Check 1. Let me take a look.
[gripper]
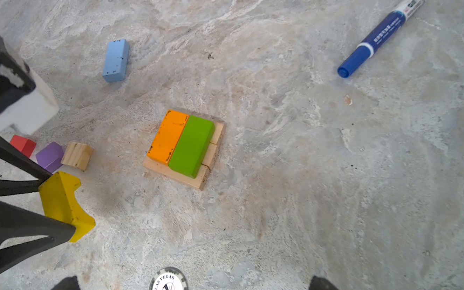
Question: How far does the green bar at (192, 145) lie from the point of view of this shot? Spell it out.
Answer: Ten inches.

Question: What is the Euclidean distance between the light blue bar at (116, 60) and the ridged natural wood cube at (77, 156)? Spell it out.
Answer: Six inches.

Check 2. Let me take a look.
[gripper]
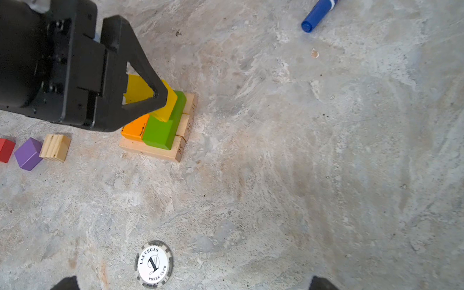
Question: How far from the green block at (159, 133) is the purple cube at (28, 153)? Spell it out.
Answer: Eight inches.

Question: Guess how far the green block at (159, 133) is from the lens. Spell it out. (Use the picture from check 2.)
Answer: Nine inches.

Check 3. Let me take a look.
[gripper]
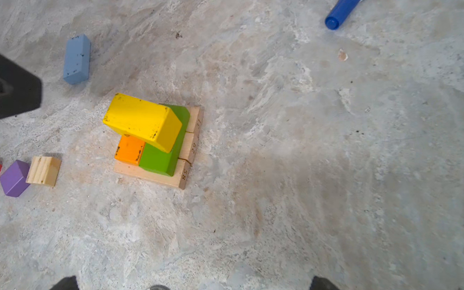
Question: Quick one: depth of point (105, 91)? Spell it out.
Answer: Eleven inches.

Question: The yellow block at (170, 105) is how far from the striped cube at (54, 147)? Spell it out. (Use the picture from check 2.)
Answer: Seven inches.

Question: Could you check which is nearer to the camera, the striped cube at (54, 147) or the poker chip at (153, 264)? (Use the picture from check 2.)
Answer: The poker chip.

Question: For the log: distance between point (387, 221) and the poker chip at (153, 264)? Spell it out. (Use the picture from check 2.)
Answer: Eight inches.

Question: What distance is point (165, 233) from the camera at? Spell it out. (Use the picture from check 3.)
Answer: Eight inches.

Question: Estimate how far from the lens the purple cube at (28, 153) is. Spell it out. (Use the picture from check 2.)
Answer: Eleven inches.

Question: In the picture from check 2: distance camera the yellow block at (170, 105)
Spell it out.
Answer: Nine inches.

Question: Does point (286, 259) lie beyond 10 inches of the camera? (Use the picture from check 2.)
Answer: No.

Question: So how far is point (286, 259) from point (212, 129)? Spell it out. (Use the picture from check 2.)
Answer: Five inches.

